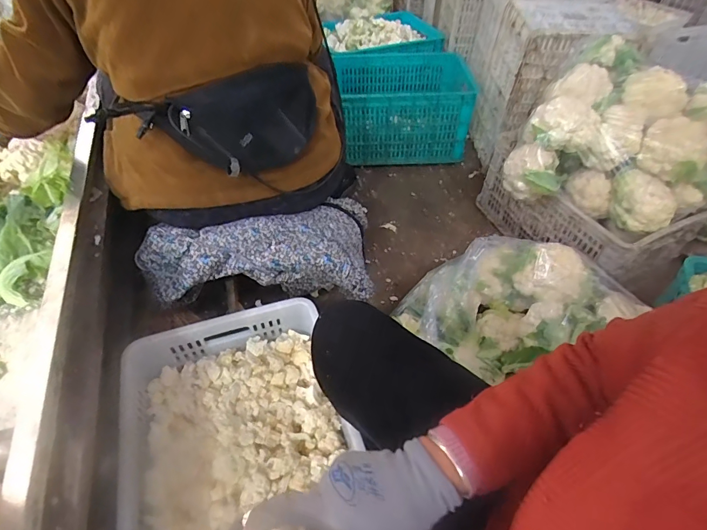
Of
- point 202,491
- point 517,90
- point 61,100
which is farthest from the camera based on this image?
point 517,90

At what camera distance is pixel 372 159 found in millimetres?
1499

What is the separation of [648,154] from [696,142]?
0.365 ft

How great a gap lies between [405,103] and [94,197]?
3.201 feet

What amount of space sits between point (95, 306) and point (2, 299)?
0.133 meters

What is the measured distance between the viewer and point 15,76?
67.3 cm

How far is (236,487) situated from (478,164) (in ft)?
4.296

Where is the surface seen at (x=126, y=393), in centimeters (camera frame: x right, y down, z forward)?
(-39.2, 22.1, 69.6)

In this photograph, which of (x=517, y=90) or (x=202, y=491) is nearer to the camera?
(x=202, y=491)

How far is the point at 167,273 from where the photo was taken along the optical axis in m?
0.762

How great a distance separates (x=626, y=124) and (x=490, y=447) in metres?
0.914

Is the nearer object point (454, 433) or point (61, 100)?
point (454, 433)

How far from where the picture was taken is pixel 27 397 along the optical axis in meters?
0.507

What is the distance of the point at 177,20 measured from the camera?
611mm

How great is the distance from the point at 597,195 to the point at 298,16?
2.684ft

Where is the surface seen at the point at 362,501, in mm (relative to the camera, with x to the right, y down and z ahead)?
(7, 179, 305)

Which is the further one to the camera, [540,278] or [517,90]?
[517,90]

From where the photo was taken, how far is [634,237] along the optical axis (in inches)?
38.36

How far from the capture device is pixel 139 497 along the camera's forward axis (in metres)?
0.597

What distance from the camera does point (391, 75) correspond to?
1640mm

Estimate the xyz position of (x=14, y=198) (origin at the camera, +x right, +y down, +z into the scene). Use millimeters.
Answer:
(-599, -118, 712)

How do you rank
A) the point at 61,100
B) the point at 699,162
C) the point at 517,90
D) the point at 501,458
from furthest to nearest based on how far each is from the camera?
1. the point at 517,90
2. the point at 699,162
3. the point at 61,100
4. the point at 501,458

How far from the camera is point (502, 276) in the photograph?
0.971m
